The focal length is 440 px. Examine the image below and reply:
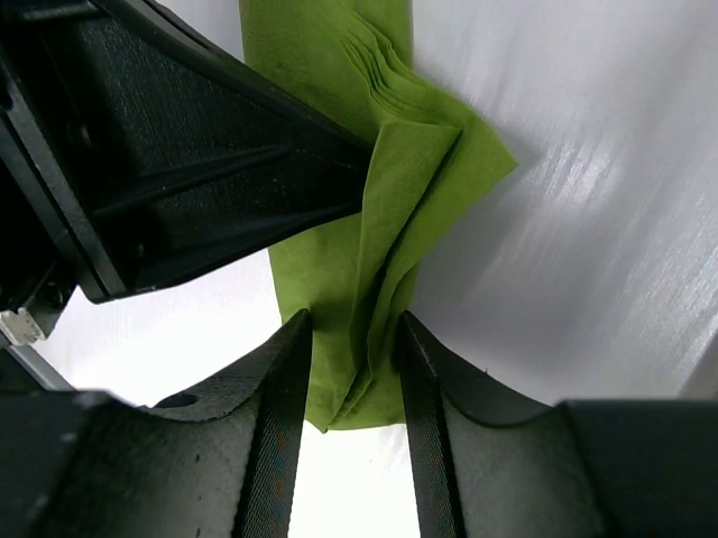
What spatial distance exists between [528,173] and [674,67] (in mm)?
39

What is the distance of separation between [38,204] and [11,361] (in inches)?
13.38

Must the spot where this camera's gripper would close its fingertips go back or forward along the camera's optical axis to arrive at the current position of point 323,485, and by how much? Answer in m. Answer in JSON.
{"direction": "forward", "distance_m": 0.046}

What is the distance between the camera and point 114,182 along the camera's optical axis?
0.351 feet

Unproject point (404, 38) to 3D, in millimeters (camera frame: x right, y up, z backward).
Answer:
(13, 67, -128)

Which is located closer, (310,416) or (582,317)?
(582,317)

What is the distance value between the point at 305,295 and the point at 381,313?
3.2 centimetres

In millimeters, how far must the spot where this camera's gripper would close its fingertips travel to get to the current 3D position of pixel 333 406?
33

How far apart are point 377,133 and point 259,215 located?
1.69 inches

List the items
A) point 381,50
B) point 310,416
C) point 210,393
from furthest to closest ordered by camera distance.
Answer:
point 310,416
point 381,50
point 210,393

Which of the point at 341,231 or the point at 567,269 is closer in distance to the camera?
the point at 567,269

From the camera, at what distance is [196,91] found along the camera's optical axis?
0.333 feet

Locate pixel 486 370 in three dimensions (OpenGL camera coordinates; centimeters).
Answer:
(4.1, -3.3, -14.2)

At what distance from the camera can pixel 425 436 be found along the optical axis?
0.09 metres

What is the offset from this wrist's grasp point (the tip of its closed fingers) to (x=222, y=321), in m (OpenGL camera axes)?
(-0.062, -0.007, -0.056)

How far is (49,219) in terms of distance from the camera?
95 millimetres

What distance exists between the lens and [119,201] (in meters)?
0.10

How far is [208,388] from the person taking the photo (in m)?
0.08

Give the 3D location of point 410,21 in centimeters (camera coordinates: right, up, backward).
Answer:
(1.4, 7.2, -12.7)

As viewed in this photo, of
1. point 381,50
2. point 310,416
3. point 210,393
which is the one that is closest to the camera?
point 210,393

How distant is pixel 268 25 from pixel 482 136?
0.247 ft

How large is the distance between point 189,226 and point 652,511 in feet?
0.37

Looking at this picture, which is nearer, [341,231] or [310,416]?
[341,231]

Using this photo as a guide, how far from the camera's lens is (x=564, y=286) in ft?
0.40

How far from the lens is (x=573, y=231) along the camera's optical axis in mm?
119

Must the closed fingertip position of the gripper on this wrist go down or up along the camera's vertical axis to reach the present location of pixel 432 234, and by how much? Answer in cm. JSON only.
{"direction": "up", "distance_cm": 2.8}

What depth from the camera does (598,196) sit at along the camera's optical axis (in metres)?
0.11
